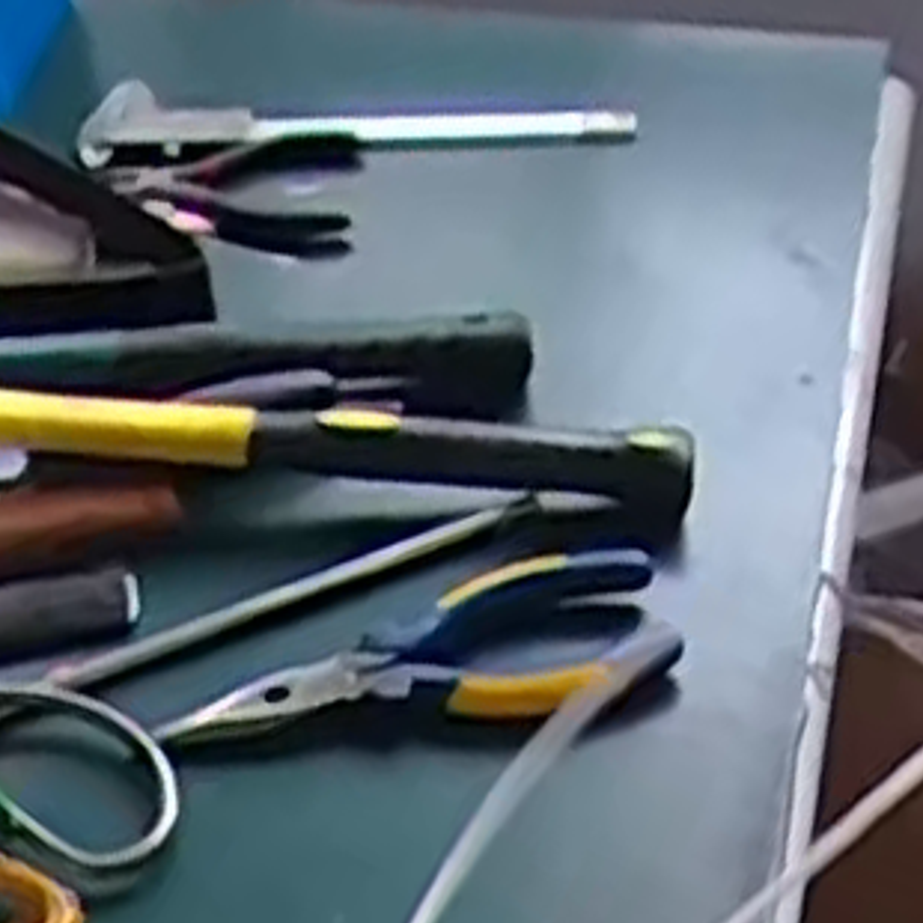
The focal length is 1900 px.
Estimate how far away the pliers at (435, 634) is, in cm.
54.6
